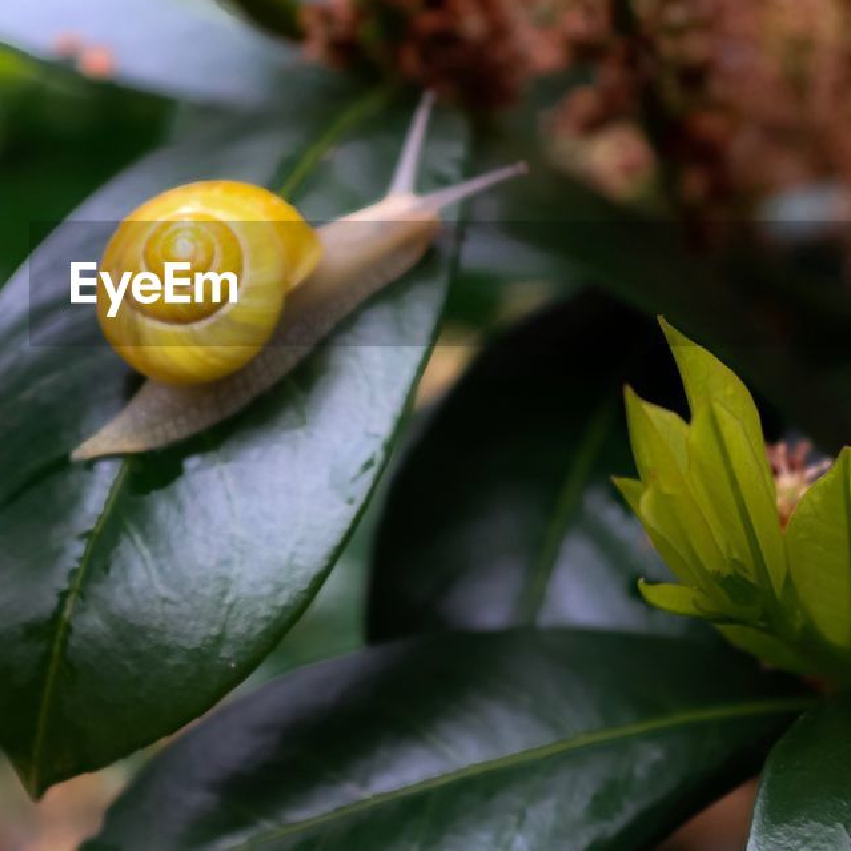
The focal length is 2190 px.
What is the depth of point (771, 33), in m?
0.294
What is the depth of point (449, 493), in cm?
24.6
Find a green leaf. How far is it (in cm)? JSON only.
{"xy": [176, 522], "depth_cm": 20.0}
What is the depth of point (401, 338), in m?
0.210
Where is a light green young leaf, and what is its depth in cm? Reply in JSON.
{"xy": [730, 460], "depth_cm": 18.8}
